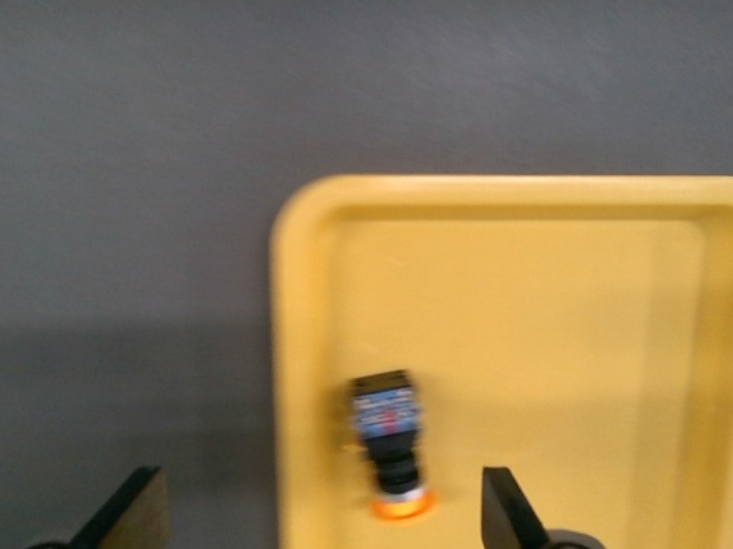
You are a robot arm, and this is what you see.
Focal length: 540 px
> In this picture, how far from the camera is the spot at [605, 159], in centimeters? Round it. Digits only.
30
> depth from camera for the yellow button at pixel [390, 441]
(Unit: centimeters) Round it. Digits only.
28
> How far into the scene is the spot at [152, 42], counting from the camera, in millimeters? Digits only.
278
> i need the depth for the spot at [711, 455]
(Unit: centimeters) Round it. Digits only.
32
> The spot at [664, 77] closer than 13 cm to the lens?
nope
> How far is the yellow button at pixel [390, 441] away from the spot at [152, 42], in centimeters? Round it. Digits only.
24
